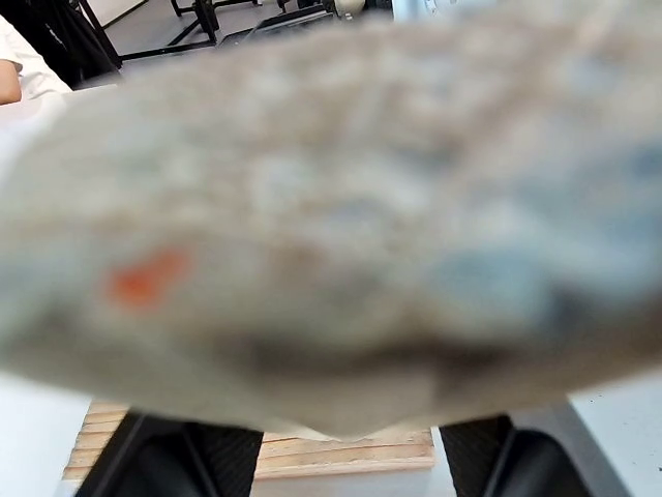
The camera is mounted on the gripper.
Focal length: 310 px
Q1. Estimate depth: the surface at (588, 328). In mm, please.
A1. Approx. 63 millimetres

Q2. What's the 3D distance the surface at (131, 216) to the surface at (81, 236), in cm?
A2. Approx. 1.3 centimetres

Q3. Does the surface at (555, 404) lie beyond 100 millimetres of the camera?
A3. No

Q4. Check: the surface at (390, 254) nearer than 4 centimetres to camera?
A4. No

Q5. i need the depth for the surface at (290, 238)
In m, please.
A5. Approx. 0.063 metres

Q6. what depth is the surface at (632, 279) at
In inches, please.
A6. Approx. 2.6 inches

